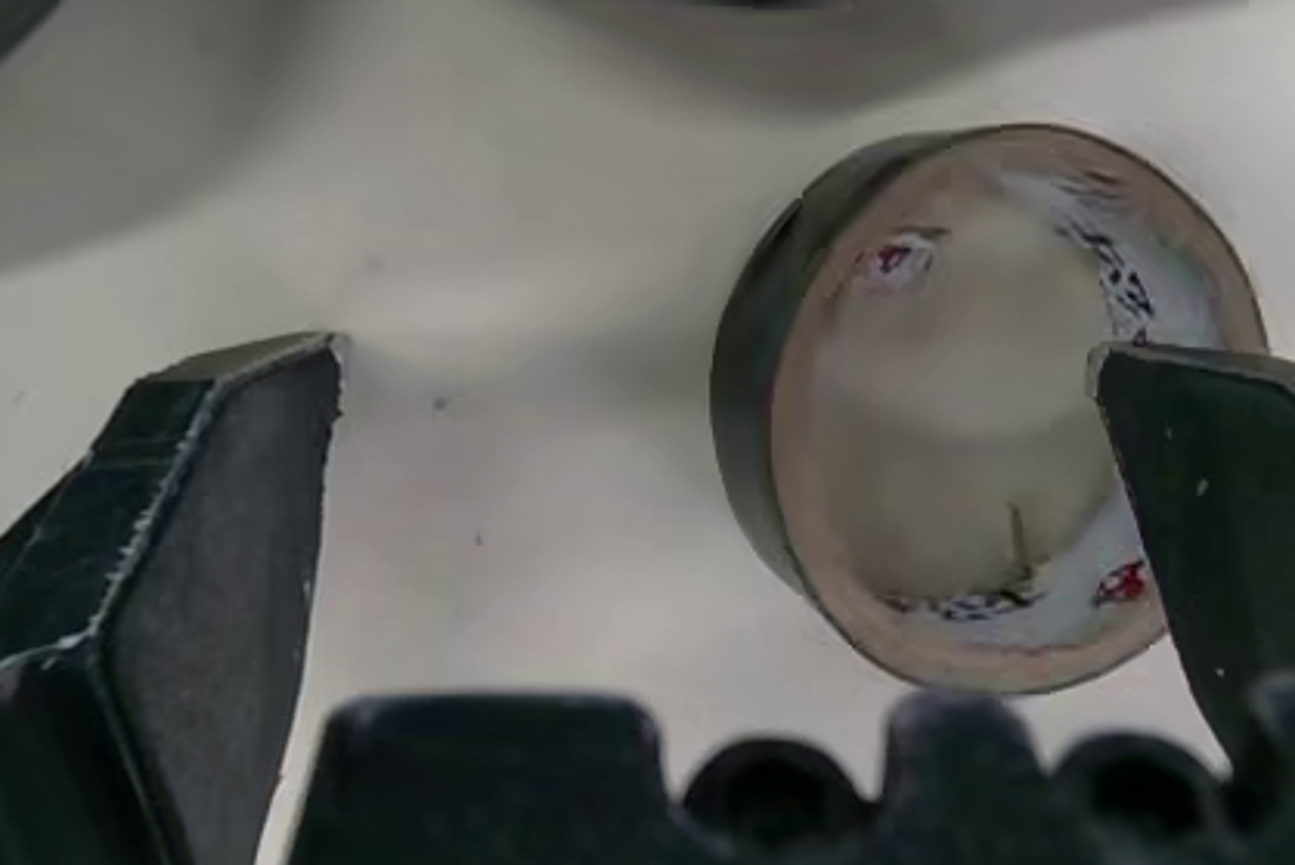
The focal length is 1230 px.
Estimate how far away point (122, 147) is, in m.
0.098
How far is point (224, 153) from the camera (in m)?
0.101
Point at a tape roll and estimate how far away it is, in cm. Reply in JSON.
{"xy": [986, 401], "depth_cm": 12.2}
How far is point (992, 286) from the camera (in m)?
0.120
